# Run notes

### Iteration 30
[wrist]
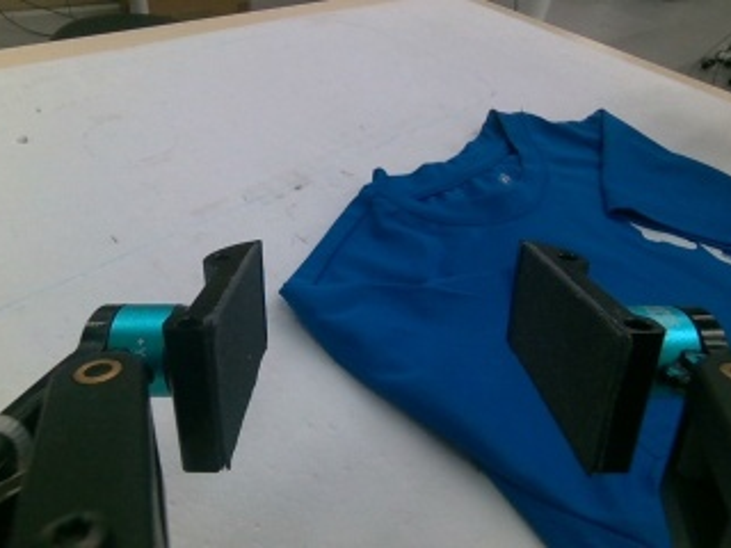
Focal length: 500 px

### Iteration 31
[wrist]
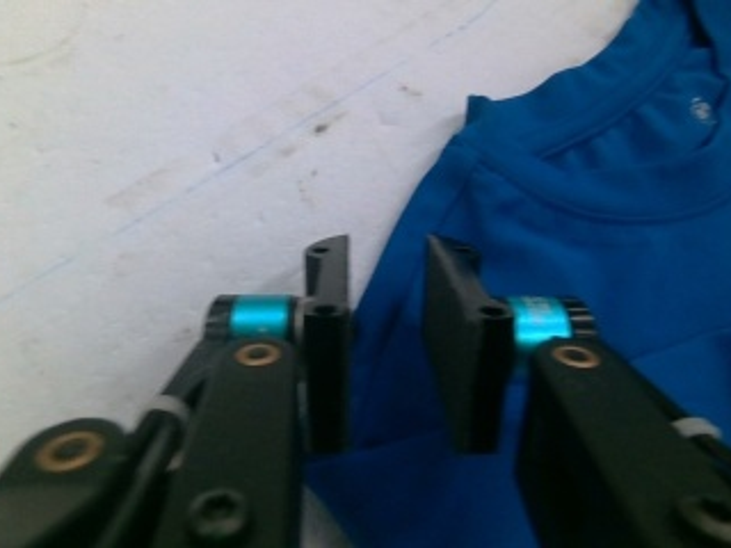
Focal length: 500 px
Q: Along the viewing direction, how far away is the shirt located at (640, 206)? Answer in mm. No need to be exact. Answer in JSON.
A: {"estimate_mm": 139}
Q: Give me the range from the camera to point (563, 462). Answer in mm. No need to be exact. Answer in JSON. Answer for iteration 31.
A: {"estimate_mm": 63}
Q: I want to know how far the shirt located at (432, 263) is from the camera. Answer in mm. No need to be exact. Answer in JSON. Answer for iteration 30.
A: {"estimate_mm": 234}
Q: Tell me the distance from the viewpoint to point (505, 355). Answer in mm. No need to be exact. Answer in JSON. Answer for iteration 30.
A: {"estimate_mm": 202}
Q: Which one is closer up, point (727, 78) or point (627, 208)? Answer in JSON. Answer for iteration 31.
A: {"estimate": "point (627, 208)"}
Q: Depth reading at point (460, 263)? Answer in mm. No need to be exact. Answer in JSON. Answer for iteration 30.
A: {"estimate_mm": 238}
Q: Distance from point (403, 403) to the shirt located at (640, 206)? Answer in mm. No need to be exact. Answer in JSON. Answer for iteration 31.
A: {"estimate_mm": 93}
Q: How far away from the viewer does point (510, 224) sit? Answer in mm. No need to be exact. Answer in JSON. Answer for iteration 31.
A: {"estimate_mm": 128}
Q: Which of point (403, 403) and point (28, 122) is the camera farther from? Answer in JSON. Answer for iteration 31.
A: {"estimate": "point (28, 122)"}
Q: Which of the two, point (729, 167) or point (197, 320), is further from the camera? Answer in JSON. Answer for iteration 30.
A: {"estimate": "point (729, 167)"}
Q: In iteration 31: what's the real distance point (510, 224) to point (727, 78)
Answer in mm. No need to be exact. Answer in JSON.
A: {"estimate_mm": 110}
